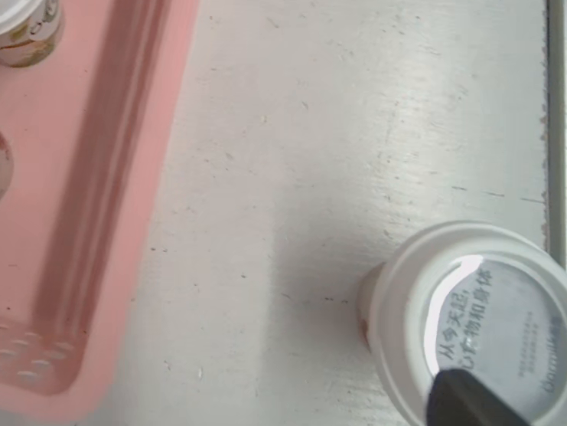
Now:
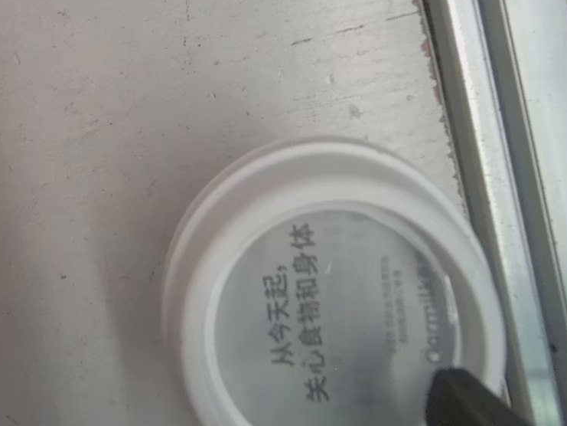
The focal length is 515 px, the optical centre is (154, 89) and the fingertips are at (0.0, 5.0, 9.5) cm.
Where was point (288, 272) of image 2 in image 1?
[469, 296]
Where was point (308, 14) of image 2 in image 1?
[468, 172]
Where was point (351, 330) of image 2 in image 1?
[497, 350]
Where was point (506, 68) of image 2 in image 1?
out of view
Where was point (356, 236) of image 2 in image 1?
[518, 291]
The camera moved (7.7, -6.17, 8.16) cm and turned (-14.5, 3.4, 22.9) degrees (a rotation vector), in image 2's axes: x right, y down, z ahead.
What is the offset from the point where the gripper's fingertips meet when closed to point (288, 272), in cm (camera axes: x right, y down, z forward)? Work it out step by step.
Match in image 1: (469, 296)
Lens distortion: small
Corrected for the turn = (469, 296) rotated by (14.5, -3.4, -22.9) degrees = (445, 34)
Shift in y = 34 - 272 = -238 px
Pixels from centre = 34 - 89 = -55 px
Depth = (focal length * move down - pixels from centre * move ahead) / shift = (515 * (-6.17) - (-55) * 8.16) / (-238) = (-3177.55 - (-448.8)) / (-238) = -2728.75 / (-238) = 11.5 cm
Right of the camera ≈ 3.0 cm
Down from the camera ≈ 3.8 cm
From the fingertips = (right, down, depth) - fingertips = (3.0, 3.8, 11.5) - (0.0, 5.0, 9.5) = (3.0, -1.2, 2.0) cm
Between the fingers? no
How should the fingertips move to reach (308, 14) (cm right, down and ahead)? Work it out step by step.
Match in image 1: (468, 172)
Lens distortion: small
Corrected for the turn = (468, 172) rotated by (14.5, -3.4, -22.9) degrees = (416, -78)
Shift in x = 416 - 308 = 108 px
Pixels from centre = 416 - 154 = 262 px
Depth = (focal length * move right - pixels from centre * move ahead) / shift = (515 * 7.7 - 262 * 8.16) / 108 = (3965.5 - 2137.92) / 108 = 1827.58 / 108 = 16.9 cm
Right of the camera ≈ 5.0 cm
Down from the camera ≈ -2.3 cm
From the fingertips = (right, down, depth) - fingertips = (5.0, -2.3, 16.9) - (0.0, 5.0, 9.5) = (5.0, -7.3, 7.4) cm
Between the fingers? no
